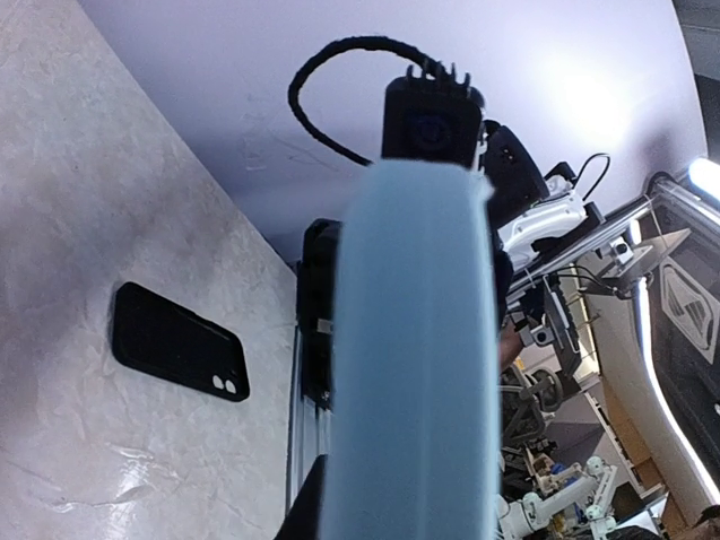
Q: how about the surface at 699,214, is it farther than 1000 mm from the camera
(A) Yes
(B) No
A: (B)
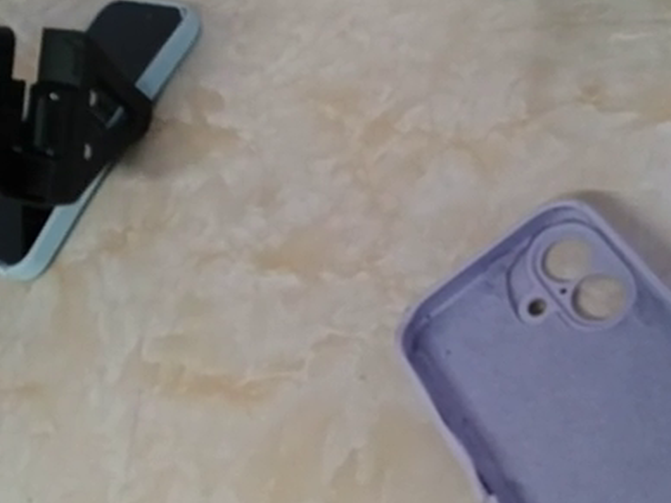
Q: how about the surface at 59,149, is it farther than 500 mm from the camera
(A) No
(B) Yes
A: (A)
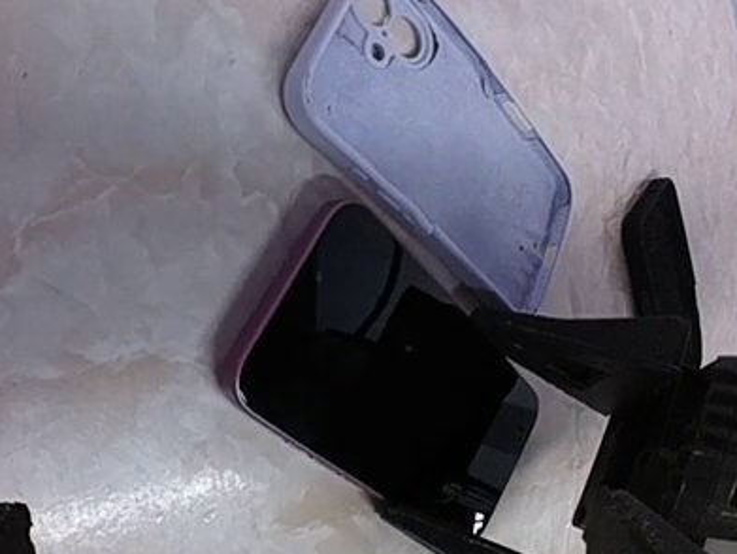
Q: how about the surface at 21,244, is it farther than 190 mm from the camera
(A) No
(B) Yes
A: (A)
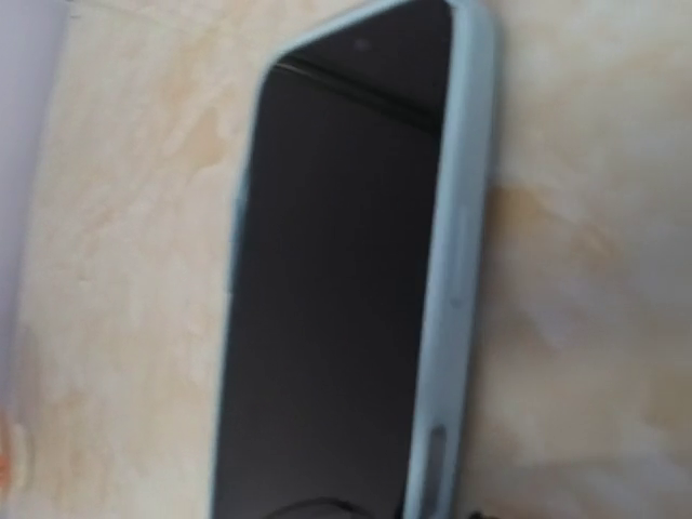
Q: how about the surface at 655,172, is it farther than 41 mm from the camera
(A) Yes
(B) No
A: (A)
